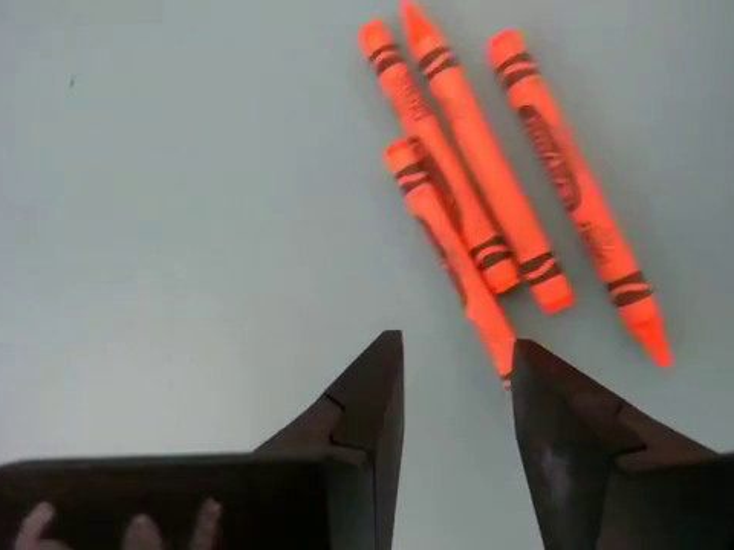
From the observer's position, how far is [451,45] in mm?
137

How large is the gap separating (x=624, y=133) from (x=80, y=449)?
22.2cm

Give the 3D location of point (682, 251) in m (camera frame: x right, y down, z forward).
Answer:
(0.076, -0.006, 0.113)

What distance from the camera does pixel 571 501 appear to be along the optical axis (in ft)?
0.238

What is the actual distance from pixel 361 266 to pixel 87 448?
0.138 metres

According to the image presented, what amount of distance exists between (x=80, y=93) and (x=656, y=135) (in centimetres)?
20.1

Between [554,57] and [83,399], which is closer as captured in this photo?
[554,57]

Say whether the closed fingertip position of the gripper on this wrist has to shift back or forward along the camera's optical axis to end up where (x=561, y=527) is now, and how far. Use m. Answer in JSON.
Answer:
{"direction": "back", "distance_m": 0.032}

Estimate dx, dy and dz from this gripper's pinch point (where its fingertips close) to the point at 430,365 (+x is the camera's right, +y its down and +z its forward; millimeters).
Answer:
(-3, 8, 34)

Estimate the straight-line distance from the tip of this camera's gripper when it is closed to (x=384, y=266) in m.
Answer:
0.047

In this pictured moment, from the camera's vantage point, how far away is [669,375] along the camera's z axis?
0.376 ft

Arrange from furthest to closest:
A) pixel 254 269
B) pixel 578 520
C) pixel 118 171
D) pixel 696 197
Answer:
pixel 118 171
pixel 254 269
pixel 696 197
pixel 578 520

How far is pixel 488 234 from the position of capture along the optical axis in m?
0.130

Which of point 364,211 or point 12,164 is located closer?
point 364,211

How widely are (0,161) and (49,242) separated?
44 mm

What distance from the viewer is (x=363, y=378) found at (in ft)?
0.263

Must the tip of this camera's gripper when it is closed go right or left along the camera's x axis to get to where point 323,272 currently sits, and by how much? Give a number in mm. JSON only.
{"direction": "left", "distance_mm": 34}

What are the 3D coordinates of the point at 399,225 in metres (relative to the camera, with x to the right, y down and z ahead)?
(0.010, -0.014, 0.144)

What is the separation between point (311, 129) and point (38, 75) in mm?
128

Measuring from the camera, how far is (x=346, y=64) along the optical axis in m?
0.151

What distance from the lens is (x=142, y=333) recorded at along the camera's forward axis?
0.619 ft

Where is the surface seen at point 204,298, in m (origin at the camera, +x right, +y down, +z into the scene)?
(-0.055, 0.008, 0.176)

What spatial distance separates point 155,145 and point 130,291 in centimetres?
5.4

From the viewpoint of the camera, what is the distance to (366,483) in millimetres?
56

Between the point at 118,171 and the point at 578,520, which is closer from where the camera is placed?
the point at 578,520

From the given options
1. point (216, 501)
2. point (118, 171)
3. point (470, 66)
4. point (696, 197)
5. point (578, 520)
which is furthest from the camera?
point (118, 171)

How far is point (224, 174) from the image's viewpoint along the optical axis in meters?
0.171
